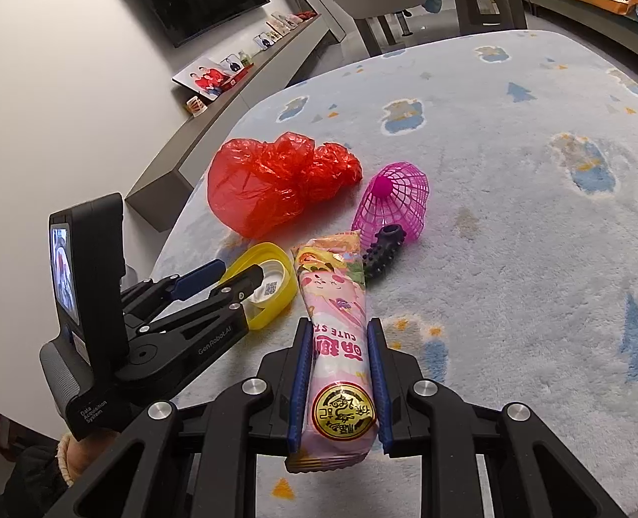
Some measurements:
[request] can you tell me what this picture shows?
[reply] a black gripper holds a pink packaged snack over a soft pale blue patterned cover, with a red plastic bag, a yellow roll, a purple-pink mesh piece and a second hand-held gripper nearby.
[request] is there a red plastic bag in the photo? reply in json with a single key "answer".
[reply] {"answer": "yes"}
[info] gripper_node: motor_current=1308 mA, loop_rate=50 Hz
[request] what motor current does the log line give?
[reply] the motor current is 1308 mA.
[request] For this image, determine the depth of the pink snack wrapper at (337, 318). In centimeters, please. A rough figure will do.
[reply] Around 11 cm.
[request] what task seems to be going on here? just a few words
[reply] picking up scattered items with grippers
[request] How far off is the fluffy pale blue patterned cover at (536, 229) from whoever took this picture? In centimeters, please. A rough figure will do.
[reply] Its depth is about 17 cm.
